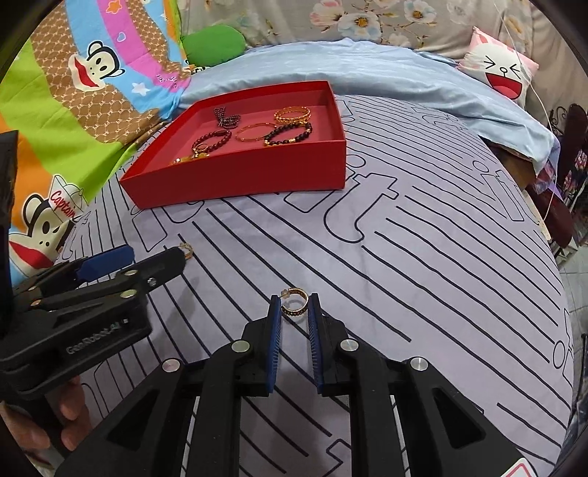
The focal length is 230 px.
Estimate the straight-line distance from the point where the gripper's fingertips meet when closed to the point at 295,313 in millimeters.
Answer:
11

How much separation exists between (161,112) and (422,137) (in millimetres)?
584

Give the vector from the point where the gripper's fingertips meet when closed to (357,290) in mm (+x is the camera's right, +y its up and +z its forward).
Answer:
(40, 8, 16)

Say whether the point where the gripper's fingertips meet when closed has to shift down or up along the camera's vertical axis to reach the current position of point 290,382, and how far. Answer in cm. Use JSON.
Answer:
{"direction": "down", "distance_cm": 4.3}

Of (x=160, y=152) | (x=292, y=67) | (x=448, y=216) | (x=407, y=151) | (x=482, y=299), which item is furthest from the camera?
(x=292, y=67)

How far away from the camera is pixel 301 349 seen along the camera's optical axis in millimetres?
128

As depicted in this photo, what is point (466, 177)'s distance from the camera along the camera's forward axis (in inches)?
7.70

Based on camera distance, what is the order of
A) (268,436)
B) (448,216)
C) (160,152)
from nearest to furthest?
1. (268,436)
2. (448,216)
3. (160,152)

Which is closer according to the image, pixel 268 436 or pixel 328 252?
pixel 268 436

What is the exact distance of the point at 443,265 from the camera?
0.144 m

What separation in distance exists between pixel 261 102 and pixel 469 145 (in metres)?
0.345

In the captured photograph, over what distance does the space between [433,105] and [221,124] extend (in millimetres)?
471

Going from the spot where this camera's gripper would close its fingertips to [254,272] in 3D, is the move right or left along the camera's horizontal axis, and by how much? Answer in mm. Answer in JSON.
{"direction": "left", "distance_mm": 30}

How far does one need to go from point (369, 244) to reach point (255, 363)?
0.123 meters

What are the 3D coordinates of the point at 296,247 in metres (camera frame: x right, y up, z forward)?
(0.001, -0.001, 0.172)

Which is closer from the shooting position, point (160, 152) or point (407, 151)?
point (407, 151)

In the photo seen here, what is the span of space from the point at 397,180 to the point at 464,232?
0.083 metres

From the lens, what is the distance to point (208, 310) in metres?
0.150

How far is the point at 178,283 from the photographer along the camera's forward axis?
0.166m

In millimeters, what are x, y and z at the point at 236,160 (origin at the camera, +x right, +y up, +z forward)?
(-48, 71, 175)

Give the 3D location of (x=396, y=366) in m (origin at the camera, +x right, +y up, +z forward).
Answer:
(0.036, -0.043, 0.068)

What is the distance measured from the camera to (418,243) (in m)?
0.158

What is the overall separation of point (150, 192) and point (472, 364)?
1.055 ft

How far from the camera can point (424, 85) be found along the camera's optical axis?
0.368 m

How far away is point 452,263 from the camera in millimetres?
143

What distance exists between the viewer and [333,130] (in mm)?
250

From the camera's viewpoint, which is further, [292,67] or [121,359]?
[292,67]
